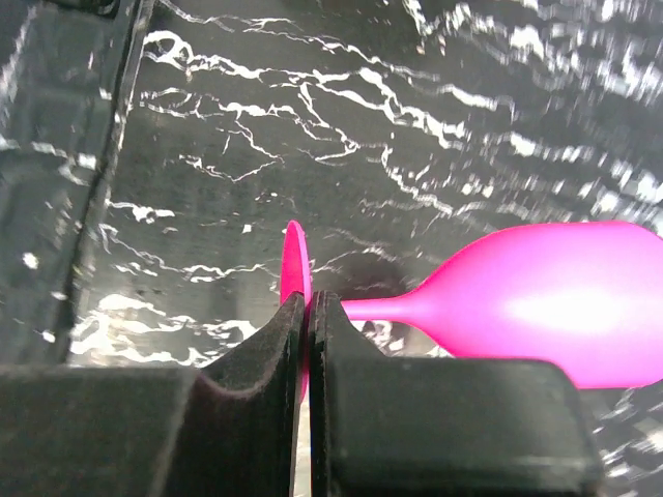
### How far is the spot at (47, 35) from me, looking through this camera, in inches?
11.4 inches

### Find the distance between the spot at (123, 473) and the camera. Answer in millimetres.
29 millimetres

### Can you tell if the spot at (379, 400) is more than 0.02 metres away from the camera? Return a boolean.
true

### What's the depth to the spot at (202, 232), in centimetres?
29.1 centimetres

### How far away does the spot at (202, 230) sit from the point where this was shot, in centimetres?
29.2 centimetres

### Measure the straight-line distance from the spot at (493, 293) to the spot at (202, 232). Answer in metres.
0.205 metres

